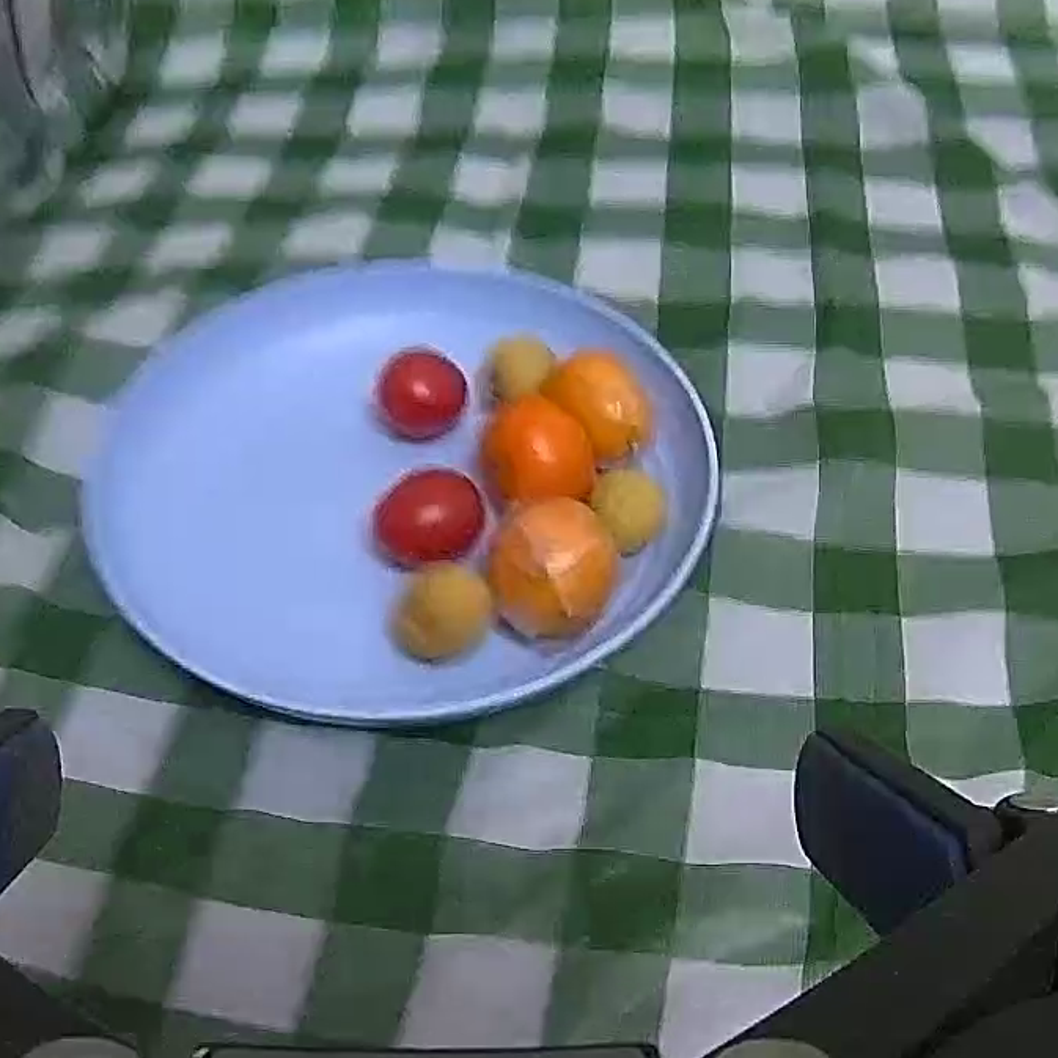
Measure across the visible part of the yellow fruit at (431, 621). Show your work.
Actual span ≈ 2.9 cm
Edges: (404, 649), (478, 575)
Span in the image = √((478 - 404)² + (649 - 575)²) = 105 px
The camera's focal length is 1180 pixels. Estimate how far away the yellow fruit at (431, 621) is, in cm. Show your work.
Depth = focal length × actual span / span in the image = 1180 × 2.9 / 105 = 32.6 cm
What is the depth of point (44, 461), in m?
0.398
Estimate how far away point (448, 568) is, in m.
0.333
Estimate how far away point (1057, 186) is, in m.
0.464
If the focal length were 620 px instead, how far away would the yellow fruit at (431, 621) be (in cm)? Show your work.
Depth = focal length × actual span / span in the image = 620 × 2.9 / 105 = 17.1 cm
